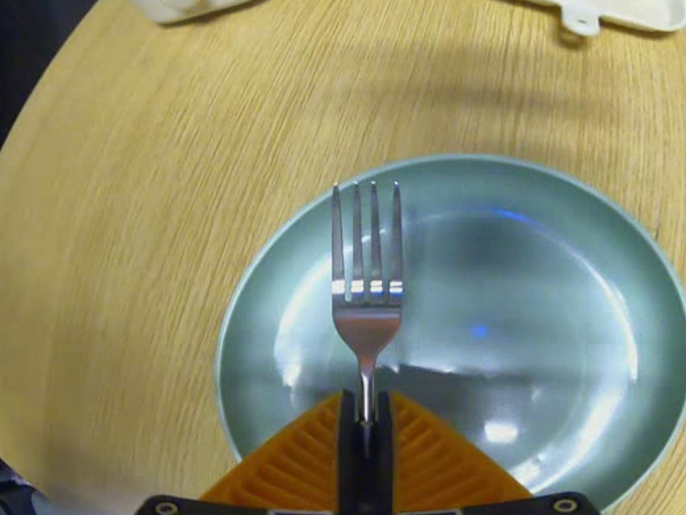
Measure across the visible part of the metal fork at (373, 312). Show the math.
Real size ≈ 2.5 cm
Opposite edges: (332, 313), (400, 312)
Size in pixels = √((400 - 332)² + (313 - 312)²) = 68 px
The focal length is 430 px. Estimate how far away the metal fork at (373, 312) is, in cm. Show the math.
Depth = focal length × real size / size in pixels = 430 × 2.5 / 68 = 15.8 cm
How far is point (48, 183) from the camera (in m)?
0.28
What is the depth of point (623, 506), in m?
0.15
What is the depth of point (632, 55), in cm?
21.8
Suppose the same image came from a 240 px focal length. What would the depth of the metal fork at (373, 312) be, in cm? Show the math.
Depth = focal length × real size / size in pixels = 240 × 2.5 / 68 = 8.8 cm
